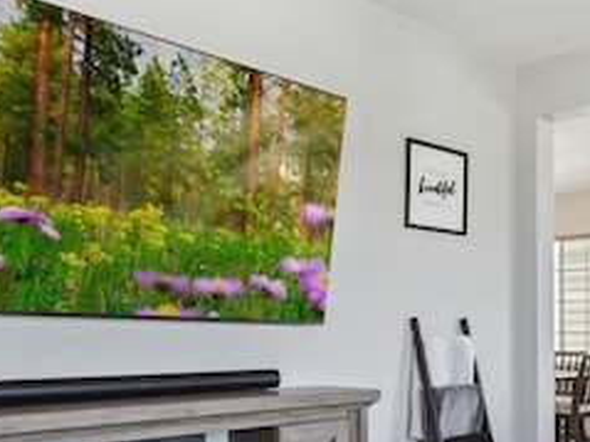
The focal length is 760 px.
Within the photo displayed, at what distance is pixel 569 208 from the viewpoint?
25.9ft

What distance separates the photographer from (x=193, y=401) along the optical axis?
2608mm

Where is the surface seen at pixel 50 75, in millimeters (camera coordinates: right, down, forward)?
(-727, -435, 2670)

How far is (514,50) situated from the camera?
4.21 meters

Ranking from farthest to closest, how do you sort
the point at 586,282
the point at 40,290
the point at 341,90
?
the point at 586,282 → the point at 341,90 → the point at 40,290

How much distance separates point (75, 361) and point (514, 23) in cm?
261

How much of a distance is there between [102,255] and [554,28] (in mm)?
2504

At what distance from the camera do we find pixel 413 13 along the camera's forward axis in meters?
3.87

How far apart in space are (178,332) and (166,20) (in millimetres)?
1171

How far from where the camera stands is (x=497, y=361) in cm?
409

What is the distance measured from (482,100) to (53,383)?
2.76m

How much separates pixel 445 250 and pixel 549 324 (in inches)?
32.9

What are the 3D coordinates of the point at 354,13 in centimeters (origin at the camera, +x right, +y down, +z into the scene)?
(30, -96, 373)

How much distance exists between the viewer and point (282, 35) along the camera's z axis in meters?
3.47

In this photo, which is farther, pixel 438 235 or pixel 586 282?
pixel 586 282

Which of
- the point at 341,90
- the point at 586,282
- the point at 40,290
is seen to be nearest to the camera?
the point at 40,290

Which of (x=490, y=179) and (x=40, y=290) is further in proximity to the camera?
(x=490, y=179)

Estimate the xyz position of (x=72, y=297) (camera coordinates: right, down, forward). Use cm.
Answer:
(-71, 27, 271)

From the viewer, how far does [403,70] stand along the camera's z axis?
12.7ft

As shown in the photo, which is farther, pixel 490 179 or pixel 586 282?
pixel 586 282

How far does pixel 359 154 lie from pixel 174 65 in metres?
1.03

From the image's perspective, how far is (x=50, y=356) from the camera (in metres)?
2.71

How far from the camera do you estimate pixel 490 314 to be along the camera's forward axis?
4096 millimetres
